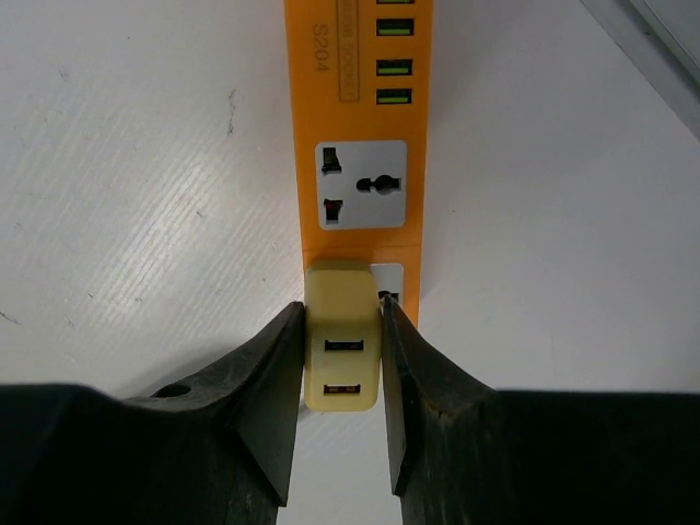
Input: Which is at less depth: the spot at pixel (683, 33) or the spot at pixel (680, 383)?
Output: spot at pixel (683, 33)
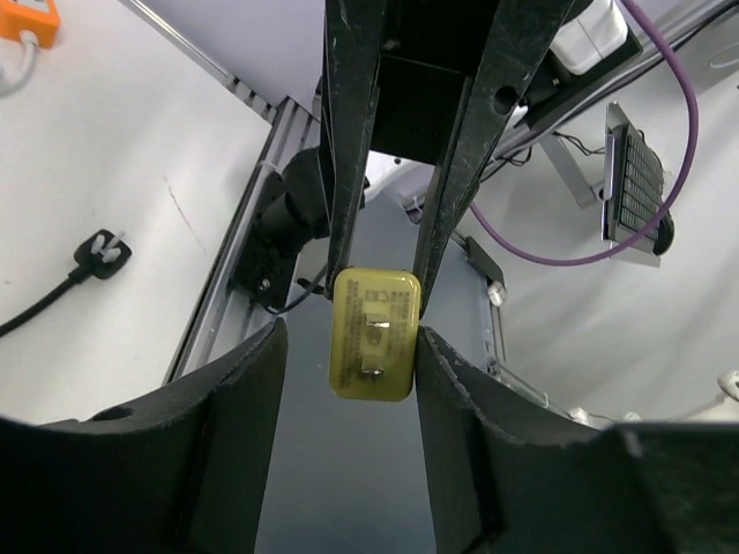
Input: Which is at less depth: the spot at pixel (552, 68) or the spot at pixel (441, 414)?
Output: spot at pixel (441, 414)
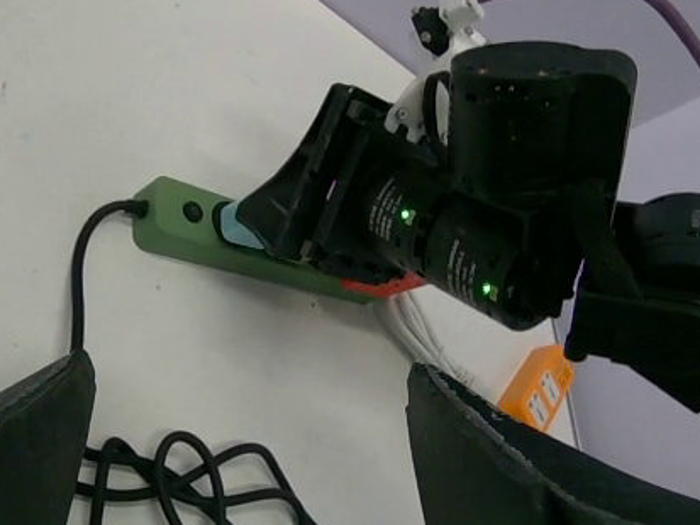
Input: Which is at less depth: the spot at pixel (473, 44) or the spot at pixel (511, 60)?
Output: spot at pixel (511, 60)
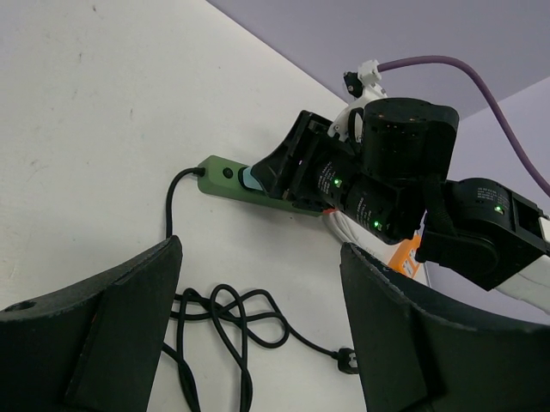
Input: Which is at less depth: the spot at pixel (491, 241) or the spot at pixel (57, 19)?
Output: spot at pixel (491, 241)
